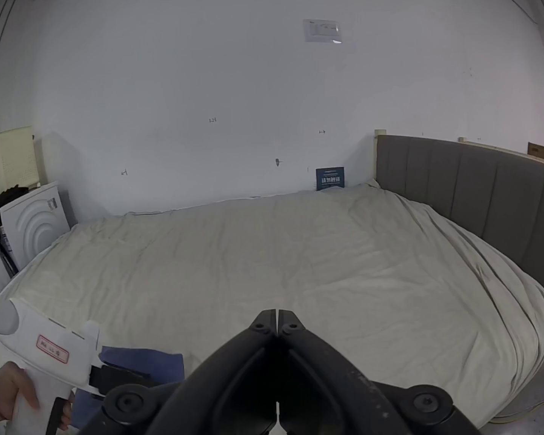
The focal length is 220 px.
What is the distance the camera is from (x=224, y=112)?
3.541 ft

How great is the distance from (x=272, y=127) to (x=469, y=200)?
3.271ft

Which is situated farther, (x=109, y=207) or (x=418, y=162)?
(x=109, y=207)

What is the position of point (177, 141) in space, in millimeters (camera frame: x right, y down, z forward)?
(-546, -436, 1113)

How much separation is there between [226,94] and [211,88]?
0.096 metres

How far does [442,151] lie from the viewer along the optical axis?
0.587 meters

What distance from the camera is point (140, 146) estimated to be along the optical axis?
3.612 ft

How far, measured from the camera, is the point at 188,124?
1.085 meters

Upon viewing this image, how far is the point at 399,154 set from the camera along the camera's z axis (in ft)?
2.872

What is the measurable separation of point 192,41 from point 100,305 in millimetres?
1315

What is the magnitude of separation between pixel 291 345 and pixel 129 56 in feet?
5.183

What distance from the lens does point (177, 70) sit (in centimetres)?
96.3

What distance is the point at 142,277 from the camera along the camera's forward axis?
0.541 metres

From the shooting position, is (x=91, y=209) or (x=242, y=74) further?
(x=91, y=209)

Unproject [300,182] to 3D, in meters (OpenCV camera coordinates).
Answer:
(0.165, -0.204, 1.249)

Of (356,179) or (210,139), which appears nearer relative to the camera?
(210,139)

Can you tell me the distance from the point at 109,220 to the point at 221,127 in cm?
86.5

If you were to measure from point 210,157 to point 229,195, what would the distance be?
243 millimetres

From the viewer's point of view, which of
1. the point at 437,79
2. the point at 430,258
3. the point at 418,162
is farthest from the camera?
the point at 437,79

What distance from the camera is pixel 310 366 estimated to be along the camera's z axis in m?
0.063

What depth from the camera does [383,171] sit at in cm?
104.3

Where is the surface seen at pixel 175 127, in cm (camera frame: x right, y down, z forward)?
(-55.1, -51.3, 108.4)

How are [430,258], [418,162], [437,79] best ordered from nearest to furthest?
[430,258] < [418,162] < [437,79]
